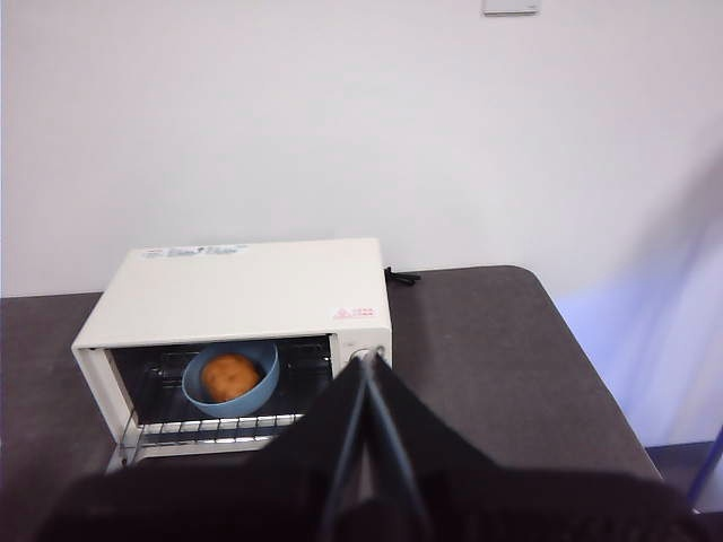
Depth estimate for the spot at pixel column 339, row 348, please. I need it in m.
0.593 m
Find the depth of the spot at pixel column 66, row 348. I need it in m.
0.848 m
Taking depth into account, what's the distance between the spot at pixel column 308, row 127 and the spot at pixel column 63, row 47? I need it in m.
0.374 m
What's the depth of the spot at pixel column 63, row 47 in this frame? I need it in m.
0.753 m
